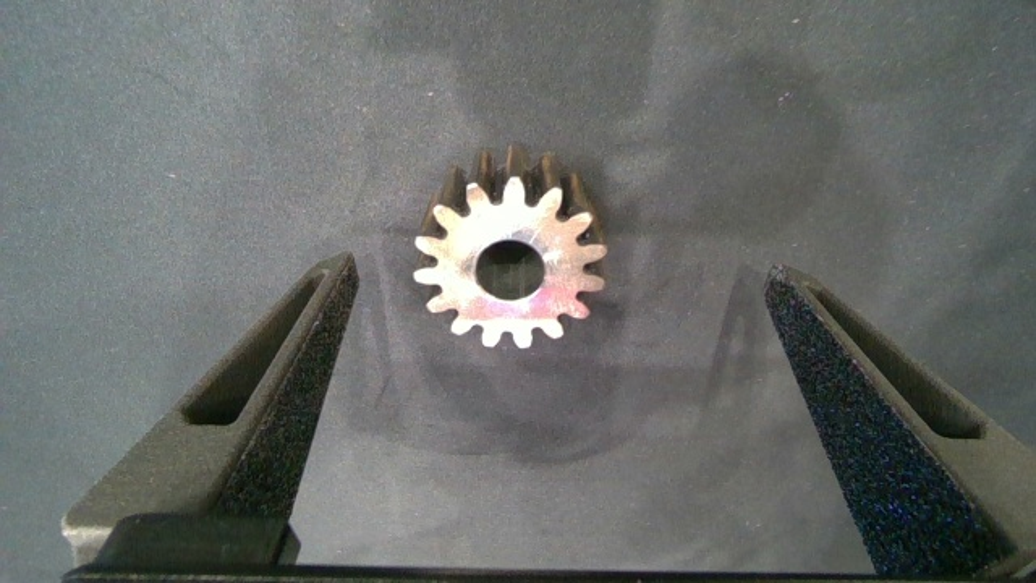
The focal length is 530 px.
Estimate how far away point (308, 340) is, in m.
0.098
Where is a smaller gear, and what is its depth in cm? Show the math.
Pixel: (512, 225)
Endpoints: (420, 283), (592, 218)
Size in the image = √((592 − 420)² + (283 − 218)²) = 184 px
Real size ≈ 3.9 cm
Distance = focal length × real size ÷ size in the image = 530 × 3.9 ÷ 184 = 11.2 cm
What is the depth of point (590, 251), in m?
0.112
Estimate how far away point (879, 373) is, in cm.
8.8
